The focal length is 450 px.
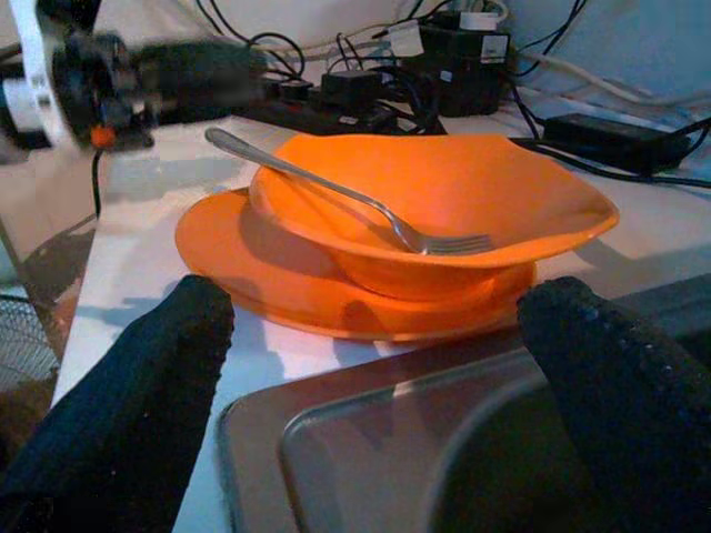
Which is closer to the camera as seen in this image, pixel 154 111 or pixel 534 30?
pixel 154 111

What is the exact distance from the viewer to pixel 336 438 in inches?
6.83

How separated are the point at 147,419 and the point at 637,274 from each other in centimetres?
31.0

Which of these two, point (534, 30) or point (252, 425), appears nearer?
point (252, 425)

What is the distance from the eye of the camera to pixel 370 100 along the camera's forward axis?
1.756ft

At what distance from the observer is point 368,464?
0.165 meters

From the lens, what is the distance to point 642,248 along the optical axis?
1.042 ft

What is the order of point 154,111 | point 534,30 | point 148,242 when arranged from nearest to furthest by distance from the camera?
point 154,111, point 148,242, point 534,30

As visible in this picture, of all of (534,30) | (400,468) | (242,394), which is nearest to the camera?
(400,468)

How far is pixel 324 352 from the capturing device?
0.721 feet

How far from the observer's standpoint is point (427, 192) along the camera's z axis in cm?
31.7

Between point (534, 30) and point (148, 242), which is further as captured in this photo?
point (534, 30)

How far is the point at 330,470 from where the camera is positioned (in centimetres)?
16.2

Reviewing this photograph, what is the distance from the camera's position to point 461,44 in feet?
1.965

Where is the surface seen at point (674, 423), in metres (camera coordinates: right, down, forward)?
(0.046, 0.024, 0.062)

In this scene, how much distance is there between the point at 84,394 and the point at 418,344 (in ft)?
0.577

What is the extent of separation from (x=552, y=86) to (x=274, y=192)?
1.641 ft

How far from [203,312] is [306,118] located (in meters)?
0.514

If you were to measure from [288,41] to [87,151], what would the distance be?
55.2cm

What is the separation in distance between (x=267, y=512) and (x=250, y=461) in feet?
0.069

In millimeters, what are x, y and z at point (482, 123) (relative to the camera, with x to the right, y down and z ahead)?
(180, -178, 610)

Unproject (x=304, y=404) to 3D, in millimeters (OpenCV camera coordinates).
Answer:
(-20, 64, 186)

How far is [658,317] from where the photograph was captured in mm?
247
